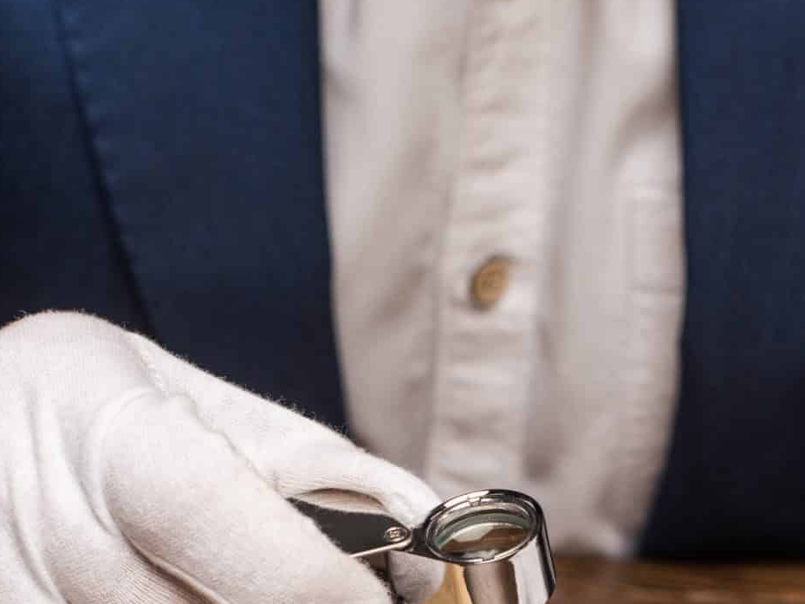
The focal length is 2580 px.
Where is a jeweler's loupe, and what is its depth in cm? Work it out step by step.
Location: (469, 561)
Edges: (378, 574), (547, 548)
Size in the image = √((547 - 378)² + (574 - 548)²) = 171 px
True size ≈ 3.3 cm
Depth = focal length · true size / size in the image = 2580 · 3.3 / 171 = 49.8 cm
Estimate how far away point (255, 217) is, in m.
0.683
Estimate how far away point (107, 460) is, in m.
0.483
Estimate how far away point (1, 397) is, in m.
0.499
